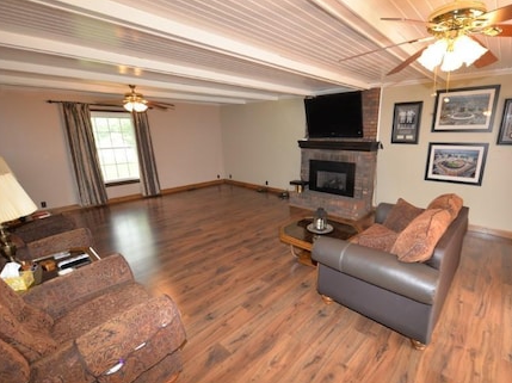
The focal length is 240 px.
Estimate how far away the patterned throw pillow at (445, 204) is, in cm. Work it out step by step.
Endpoints: (431, 201), (459, 212)
Physical span ≈ 27.1 cm
Apparent span = √((459 − 431)² + (212 − 201)²) = 30 px
Distance = focal length × physical span ÷ apparent span = 240 × 27.1 ÷ 30 = 216.8 cm
